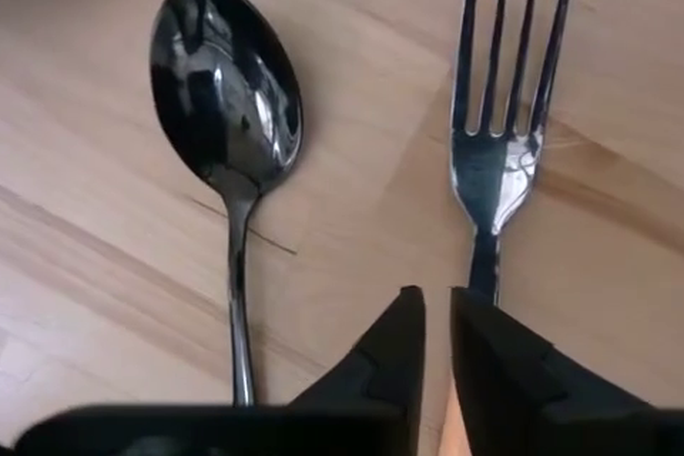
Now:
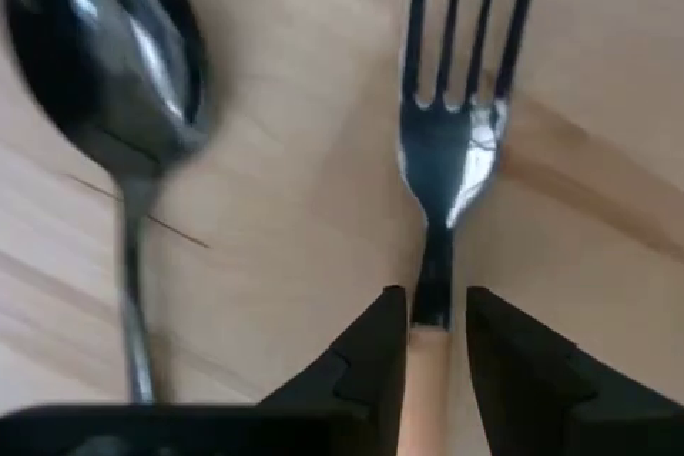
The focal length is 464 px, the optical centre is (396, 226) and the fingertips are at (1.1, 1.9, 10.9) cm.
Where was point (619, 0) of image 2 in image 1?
[640, 40]
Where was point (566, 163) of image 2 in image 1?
[597, 178]
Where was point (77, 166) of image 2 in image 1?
[197, 191]
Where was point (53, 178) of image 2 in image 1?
[178, 201]
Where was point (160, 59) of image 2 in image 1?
[265, 106]
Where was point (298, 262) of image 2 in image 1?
[370, 266]
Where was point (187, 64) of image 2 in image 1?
[286, 109]
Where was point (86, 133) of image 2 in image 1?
[207, 165]
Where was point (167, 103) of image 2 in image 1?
[269, 139]
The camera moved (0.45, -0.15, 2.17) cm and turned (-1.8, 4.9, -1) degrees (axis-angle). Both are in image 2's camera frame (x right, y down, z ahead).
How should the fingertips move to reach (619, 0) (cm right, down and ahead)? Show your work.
Match in image 1: (640, 40)
Lens distortion: small
Without the rotation = (640, 40) rotated by (1.8, -4.9, 1) degrees = (597, 35)
Parallax in y = 35 - 0 = 35 px
Pixels from centre = 35 - 226 = -191 px
Depth = (focal length * move down - pixels from centre * move ahead) / parallax = (464 * (-0.15) - (-191) * 2.17) / 35 = (-69.6 - (-414.47)) / 35 = 344.87 / 35 = 9.9 cm
Right of the camera = (x - centre x) * depth / focal length = (619 - 396) * 9.9 / 464 = 4.8 cm
Down from the camera = (y - centre y) * depth / focal length = (0 - 226) * 9.9 / 464 = -4.8 cm
From the fingertips = (right, down, depth) - fingertips = (4.8, -4.8, 9.9) - (1.1, 1.9, 10.9) = (3.7, -6.7, -1.0) cm
Is that point where the fingertips would close? no
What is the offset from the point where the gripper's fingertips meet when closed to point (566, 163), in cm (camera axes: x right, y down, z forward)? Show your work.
Match in image 1: (597, 178)
Lens distortion: small
Without the rotation = (597, 178) rotated by (1.8, -4.9, 1) degrees = (553, 168)
Parallax in x = 553 - 566 = -13 px
Pixels from centre = 553 - 396 = 157 px
Depth = (focal length * move right - pixels from centre * move ahead) / parallax = (464 * 0.45 - 157 * 2.17) / (-13) = (208.8 - 340.69) / (-13) = -131.89 / (-13) = 10.1 cm
Right of the camera = (x - centre x) * depth / focal length = (566 - 396) * 10.1 / 464 = 3.7 cm
Down from the camera = (y - centre y) * depth / focal length = (163 - 226) * 10.1 / 464 = -1.4 cm
From the fingertips = (right, down, depth) - fingertips = (3.7, -1.4, 10.1) - (1.1, 1.9, 10.9) = (2.6, -3.3, -0.8) cm
Is that point where the fingertips would close? no
